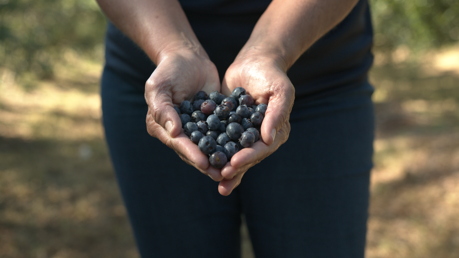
Report the point-to-point distance between the dark pants at (267,193) and the point at (267,195). Measure in centimetres. Just the number. 0.3
How much distance separates the camera from the dark pants at (267,193)? Measure in centimetres. Just the number. 72.5
How far back from the lens is the point at (267,195)? Measure in centimetres. Just the number. 72.6
Is the point at (260,39) less than 100 cm from the camera? (yes/no) Yes.
Estimate how far from the lens the point at (183,33) is. Measure in centimetres. Just the number. 70.3
does the point at (153,202) exceed 110 cm in distance from the camera
(yes/no) No.
